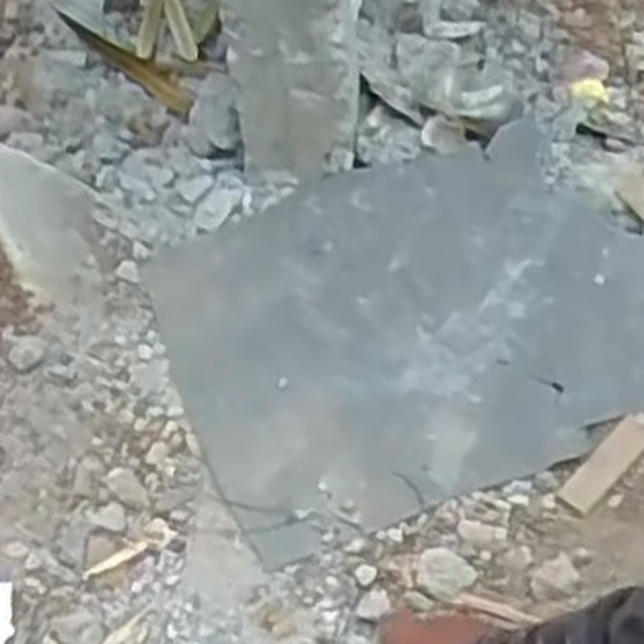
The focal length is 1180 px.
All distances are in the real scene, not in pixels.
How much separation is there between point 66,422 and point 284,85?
0.306m

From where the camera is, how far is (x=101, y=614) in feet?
2.570

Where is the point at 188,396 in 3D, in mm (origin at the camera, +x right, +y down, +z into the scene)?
(-100, 56, 891)

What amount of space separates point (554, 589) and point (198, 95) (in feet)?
1.748

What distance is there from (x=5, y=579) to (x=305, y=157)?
0.406 metres

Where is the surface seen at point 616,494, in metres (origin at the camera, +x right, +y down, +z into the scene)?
(0.204, 0.120, 0.806)

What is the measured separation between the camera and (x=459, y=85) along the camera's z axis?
40.54 inches

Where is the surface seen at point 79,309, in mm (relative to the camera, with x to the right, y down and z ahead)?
(-191, -9, 946)

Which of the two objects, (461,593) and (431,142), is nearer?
(461,593)

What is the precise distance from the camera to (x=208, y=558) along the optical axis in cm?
80.3

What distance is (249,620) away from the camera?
76.9 cm

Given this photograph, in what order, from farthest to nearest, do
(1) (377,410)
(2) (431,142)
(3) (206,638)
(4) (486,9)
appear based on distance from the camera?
(4) (486,9)
(2) (431,142)
(1) (377,410)
(3) (206,638)

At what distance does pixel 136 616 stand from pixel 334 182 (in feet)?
1.285

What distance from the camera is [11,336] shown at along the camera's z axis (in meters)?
0.923

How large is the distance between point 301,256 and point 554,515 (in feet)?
0.961

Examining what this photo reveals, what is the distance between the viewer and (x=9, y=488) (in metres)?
0.847

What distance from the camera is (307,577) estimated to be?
786mm

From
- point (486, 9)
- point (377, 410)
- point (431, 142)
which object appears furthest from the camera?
point (486, 9)

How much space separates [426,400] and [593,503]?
0.143m

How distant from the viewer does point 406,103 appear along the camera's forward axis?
1.056 metres

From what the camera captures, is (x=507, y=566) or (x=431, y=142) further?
(x=431, y=142)

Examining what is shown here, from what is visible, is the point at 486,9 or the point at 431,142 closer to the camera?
the point at 431,142

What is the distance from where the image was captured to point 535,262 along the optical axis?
933mm
